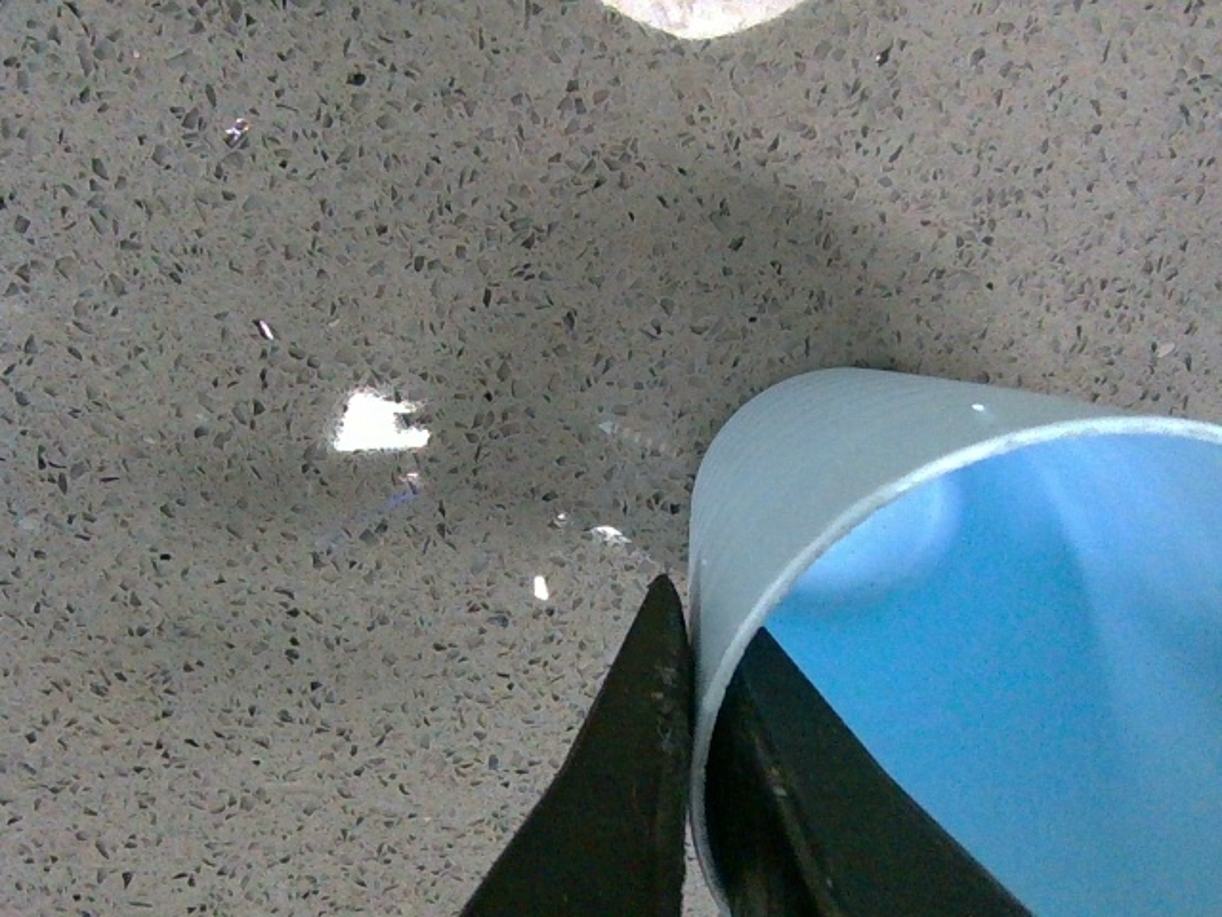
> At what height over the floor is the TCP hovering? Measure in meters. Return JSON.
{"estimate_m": 0.053}
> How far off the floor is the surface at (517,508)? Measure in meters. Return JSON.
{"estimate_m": 0.000}
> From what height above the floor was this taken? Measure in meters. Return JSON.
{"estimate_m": 0.145}
